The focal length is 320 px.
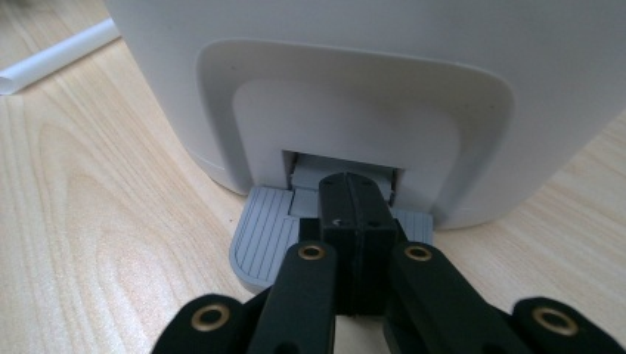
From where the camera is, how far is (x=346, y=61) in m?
0.064

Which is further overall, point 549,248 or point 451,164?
point 549,248

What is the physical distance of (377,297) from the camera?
3.09 inches

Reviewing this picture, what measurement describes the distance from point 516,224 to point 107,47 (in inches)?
9.50

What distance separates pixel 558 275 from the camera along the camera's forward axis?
4.39 inches

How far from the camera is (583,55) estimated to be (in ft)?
0.188

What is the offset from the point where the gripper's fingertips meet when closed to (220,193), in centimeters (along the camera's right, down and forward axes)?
(-4.6, -0.2, 2.0)

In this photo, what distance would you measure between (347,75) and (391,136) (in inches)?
1.03

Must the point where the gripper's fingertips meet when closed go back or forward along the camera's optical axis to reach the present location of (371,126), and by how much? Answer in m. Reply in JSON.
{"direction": "back", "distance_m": 0.025}

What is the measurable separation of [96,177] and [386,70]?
0.132 m

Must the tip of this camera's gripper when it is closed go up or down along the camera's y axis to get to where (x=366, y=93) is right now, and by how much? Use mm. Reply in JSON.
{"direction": "up", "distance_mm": 28}

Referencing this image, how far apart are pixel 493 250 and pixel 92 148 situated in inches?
6.92

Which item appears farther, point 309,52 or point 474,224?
point 474,224

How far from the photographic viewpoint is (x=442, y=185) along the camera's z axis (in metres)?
0.102

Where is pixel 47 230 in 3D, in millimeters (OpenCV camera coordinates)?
(-101, 20, 121)

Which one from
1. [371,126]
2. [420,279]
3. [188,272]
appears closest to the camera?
[420,279]

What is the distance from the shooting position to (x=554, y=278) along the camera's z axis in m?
0.111

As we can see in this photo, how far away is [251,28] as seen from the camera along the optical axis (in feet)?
0.201

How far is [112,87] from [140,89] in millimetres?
16

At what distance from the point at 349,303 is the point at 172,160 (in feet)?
0.339

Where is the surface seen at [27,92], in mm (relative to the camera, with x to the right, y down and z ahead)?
(-154, -46, 172)

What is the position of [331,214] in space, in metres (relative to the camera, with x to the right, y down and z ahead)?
(0.005, 0.009, 0.079)

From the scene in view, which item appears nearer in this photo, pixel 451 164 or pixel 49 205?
pixel 451 164

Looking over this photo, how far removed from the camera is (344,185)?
0.301 ft

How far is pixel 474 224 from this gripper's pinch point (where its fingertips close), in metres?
0.051

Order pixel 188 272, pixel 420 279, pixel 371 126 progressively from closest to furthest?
pixel 420 279, pixel 371 126, pixel 188 272

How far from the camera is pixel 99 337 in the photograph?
0.099 meters
